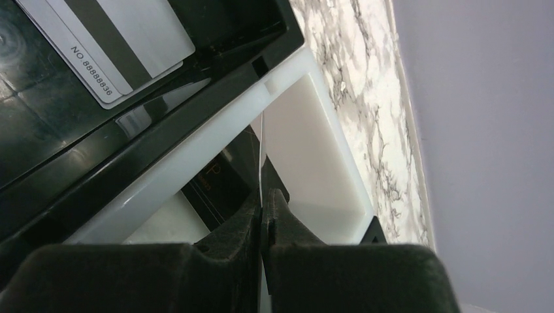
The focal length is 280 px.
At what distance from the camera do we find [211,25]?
0.16 metres

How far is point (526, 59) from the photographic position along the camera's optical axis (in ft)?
1.11

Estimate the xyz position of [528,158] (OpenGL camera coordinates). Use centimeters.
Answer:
(34.6, 0.0, -38.8)

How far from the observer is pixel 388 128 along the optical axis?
38.2cm

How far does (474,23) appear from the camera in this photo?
0.35 m

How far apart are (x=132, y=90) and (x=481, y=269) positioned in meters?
0.64

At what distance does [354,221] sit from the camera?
0.597 ft

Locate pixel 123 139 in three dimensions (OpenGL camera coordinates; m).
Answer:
(-0.080, 0.010, -0.146)

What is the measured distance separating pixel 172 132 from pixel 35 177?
0.08 metres

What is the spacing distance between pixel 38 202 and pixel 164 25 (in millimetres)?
111

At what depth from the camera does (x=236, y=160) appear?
7.19 inches

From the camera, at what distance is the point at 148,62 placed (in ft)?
0.51

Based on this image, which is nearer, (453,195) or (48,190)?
(48,190)

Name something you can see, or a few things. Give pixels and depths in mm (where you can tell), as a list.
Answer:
- credit card (261, 156)
- striped card (111, 40): 143 mm

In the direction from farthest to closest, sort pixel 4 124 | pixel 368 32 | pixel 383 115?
pixel 383 115 > pixel 368 32 > pixel 4 124

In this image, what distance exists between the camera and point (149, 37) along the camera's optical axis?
0.16 meters

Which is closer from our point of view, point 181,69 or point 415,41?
point 181,69

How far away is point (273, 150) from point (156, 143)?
0.11 metres
